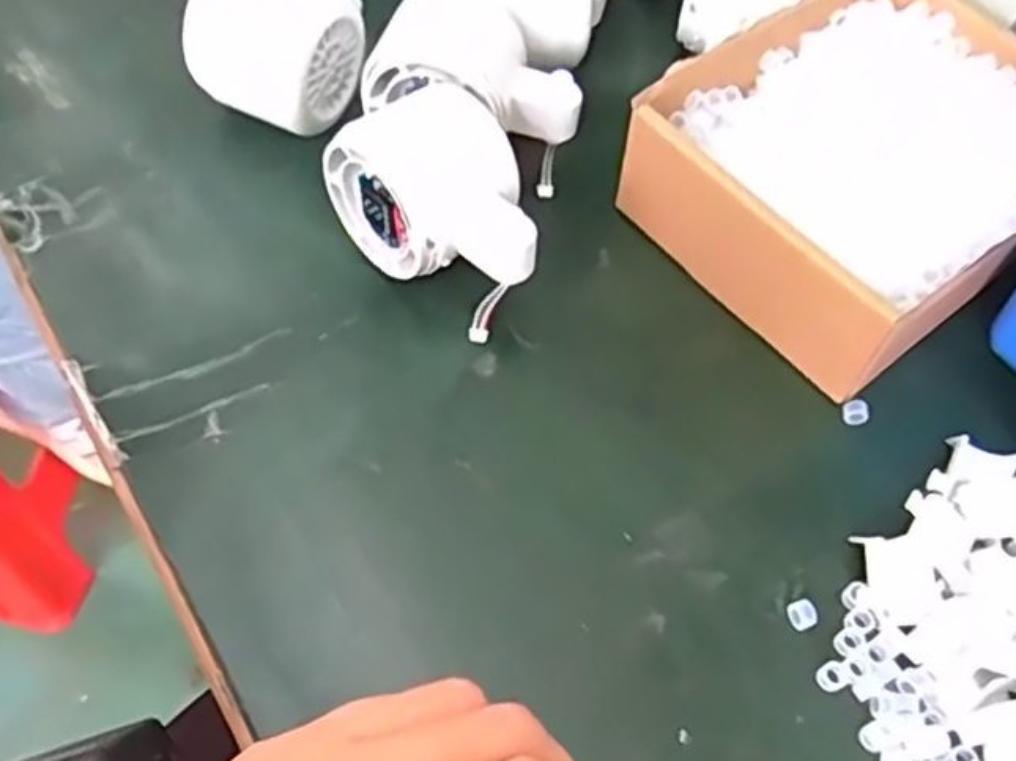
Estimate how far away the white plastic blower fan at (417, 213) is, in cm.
34.4
